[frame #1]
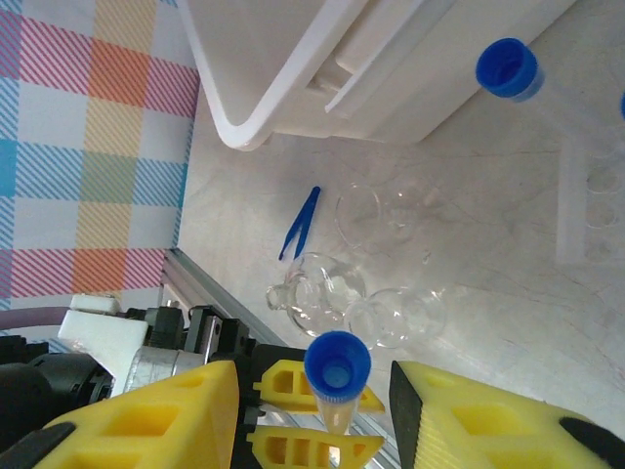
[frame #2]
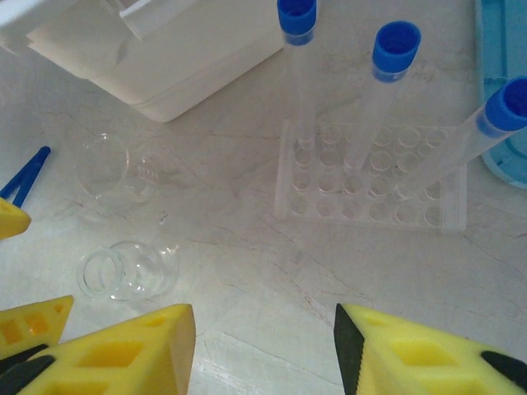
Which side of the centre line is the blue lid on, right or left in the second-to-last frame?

right

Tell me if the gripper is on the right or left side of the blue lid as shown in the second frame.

left

